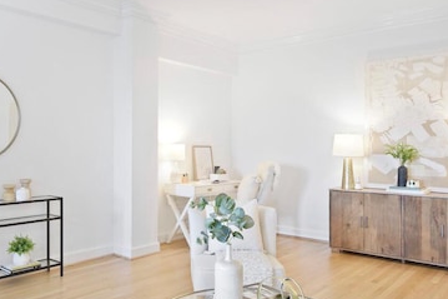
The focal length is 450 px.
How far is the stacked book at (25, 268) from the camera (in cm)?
381.2
